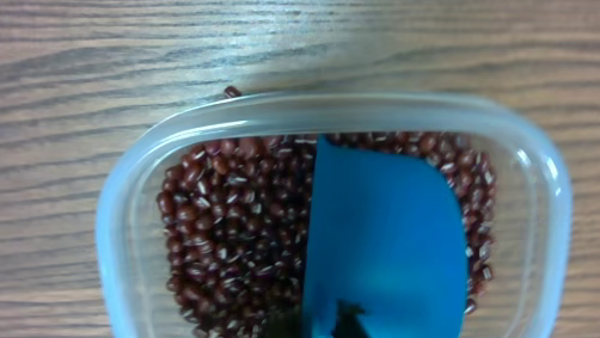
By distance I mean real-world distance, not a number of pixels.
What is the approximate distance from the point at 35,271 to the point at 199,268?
10.6 centimetres

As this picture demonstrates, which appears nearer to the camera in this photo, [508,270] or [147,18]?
[147,18]

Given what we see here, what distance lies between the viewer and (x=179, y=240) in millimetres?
152

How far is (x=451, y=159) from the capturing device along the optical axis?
0.504 ft

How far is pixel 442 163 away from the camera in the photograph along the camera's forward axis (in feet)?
0.505

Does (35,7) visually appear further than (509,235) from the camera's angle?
No

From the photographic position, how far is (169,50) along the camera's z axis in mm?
181

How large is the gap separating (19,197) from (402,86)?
0.192m

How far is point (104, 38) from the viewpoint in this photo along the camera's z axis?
179mm

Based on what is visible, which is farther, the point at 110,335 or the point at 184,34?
the point at 110,335

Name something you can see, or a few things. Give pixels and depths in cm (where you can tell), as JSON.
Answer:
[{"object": "blue scoop", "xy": [387, 259]}, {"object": "red-brown beans", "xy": [232, 259], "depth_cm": 15.6}, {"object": "clear plastic tub", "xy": [124, 319]}]

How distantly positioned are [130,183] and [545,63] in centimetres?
19.4

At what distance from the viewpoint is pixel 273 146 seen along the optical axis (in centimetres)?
14.9

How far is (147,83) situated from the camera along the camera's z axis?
0.183 m

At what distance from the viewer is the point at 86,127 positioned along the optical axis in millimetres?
187

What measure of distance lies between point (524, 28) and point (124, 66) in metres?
0.188

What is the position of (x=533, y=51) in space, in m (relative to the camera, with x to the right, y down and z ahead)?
(0.115, -0.058, 0.185)

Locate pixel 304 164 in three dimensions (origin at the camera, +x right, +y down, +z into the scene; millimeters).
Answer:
(2, -2, 152)
